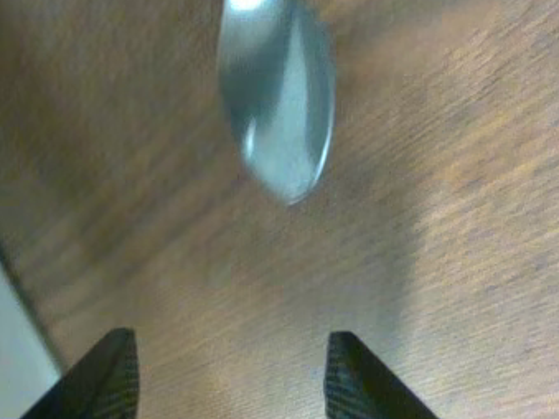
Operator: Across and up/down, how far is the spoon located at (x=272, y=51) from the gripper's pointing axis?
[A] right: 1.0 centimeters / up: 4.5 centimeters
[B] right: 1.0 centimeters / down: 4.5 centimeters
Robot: [A]
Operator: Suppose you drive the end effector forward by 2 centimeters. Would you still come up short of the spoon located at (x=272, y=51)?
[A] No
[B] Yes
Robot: [B]
